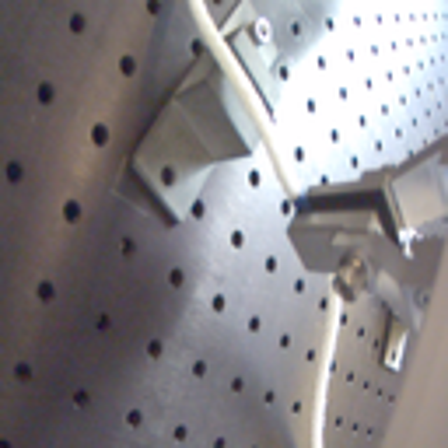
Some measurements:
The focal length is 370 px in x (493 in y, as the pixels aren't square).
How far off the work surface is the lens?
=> Approx. 136 mm
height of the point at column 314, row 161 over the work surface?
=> Approx. 0 mm
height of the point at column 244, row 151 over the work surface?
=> Approx. 24 mm
